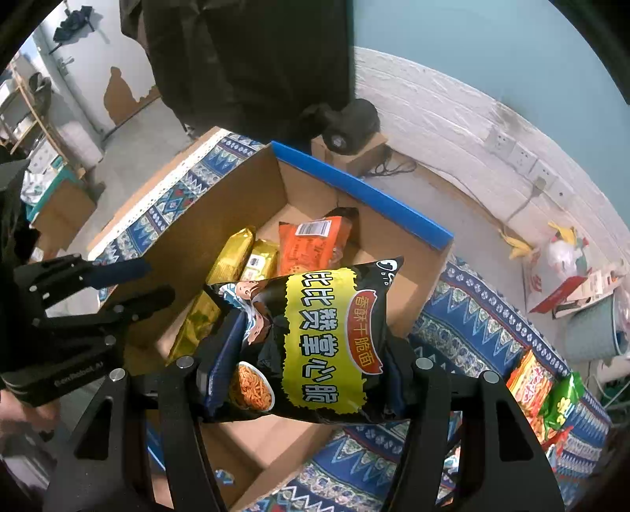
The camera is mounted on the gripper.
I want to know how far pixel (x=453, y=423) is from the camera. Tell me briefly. Estimated at 18.9 centimetres.
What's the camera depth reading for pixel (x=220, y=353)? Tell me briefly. Looks like 7.6 centimetres.
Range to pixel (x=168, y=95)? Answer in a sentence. Its depth is about 52.9 centimetres.
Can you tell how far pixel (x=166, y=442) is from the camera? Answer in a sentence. It's 3.9 centimetres away.
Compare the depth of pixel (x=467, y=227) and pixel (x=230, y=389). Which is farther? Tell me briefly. pixel (x=467, y=227)
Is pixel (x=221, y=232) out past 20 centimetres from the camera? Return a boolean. true
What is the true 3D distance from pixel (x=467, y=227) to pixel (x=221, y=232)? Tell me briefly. Close to 78.4 centimetres.
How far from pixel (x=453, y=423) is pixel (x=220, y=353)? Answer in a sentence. That's roughly 27.9 centimetres.
